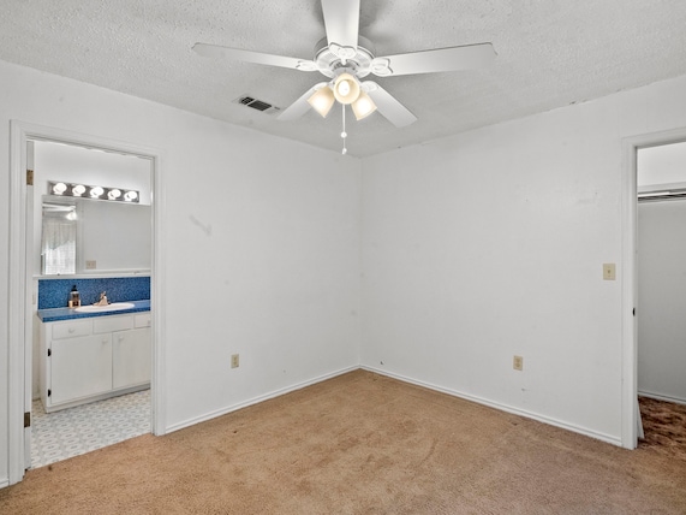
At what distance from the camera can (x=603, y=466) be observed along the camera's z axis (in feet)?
7.46

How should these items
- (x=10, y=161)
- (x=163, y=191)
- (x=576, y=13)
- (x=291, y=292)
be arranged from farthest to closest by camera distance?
(x=291, y=292) → (x=163, y=191) → (x=10, y=161) → (x=576, y=13)

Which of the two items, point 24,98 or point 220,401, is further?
point 220,401

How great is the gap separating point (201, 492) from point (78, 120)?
7.46 feet

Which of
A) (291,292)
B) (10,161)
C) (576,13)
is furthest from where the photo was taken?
(291,292)

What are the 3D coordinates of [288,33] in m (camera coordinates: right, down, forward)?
(-0.25, -1.06, 1.84)

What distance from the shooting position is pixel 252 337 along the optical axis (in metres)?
3.31

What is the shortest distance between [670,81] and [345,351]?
3396 mm

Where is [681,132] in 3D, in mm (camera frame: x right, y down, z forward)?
(2056, -754, 2322)

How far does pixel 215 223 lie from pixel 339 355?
6.29ft

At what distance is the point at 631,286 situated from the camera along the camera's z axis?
2.51 m

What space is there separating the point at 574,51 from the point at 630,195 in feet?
3.51

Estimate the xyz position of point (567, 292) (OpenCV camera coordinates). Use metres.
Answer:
(1.63, 0.26, 2.79)

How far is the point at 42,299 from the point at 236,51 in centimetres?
325

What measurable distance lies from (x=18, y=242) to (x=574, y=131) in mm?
3593

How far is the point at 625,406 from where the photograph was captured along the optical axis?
2.50 m

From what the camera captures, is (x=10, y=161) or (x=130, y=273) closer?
(x=10, y=161)

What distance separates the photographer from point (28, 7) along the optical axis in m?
1.68

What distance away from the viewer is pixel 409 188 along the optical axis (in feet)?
12.5

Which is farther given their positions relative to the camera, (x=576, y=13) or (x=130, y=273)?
(x=130, y=273)

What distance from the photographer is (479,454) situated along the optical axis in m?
2.43

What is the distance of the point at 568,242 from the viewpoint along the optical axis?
278cm

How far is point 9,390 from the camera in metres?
2.18
